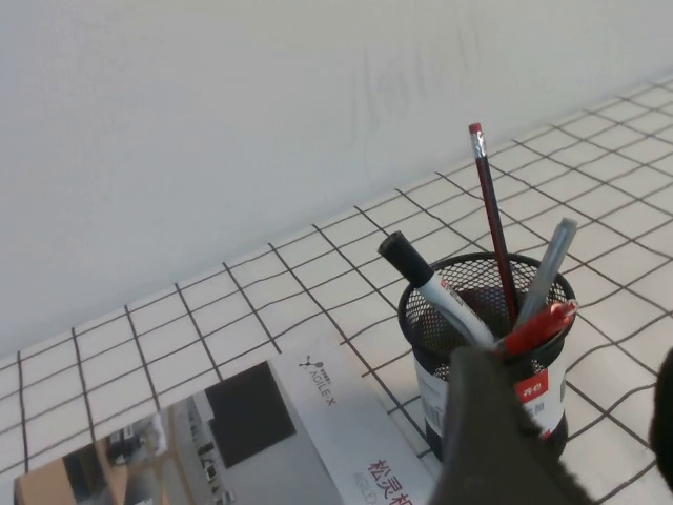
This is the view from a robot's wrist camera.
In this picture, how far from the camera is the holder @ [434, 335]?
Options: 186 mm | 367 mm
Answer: 367 mm
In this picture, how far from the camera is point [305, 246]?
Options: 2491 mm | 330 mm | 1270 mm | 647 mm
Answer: 647 mm
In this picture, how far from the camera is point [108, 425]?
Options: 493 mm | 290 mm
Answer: 493 mm
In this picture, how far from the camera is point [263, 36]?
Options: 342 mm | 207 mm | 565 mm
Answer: 565 mm
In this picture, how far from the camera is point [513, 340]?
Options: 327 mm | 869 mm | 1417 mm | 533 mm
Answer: 327 mm
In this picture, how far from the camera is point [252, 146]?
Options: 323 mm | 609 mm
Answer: 609 mm
